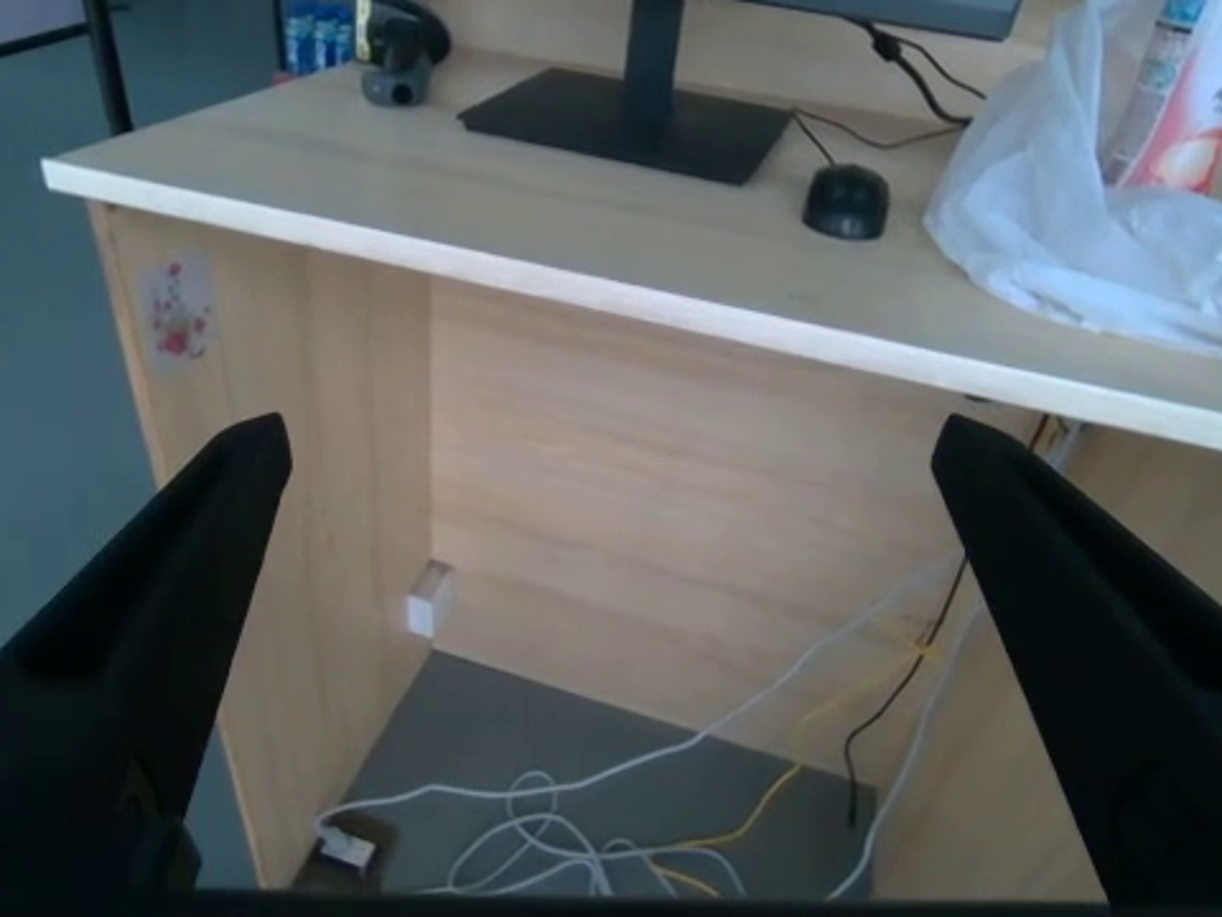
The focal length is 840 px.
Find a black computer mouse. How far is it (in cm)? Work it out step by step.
Location: (849, 199)
Edges: (807, 194), (887, 210)
Size in the image = √((887 - 807)² + (210 - 194)²) = 82 px
Real size ≈ 5.1 cm
Depth = focal length × real size / size in the image = 840 × 5.1 / 82 = 52.2 cm
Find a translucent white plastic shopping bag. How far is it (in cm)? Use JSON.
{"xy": [1144, 263], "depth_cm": 42.8}
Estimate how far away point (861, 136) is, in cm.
71.2
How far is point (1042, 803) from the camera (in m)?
0.77
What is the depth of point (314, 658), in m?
1.02
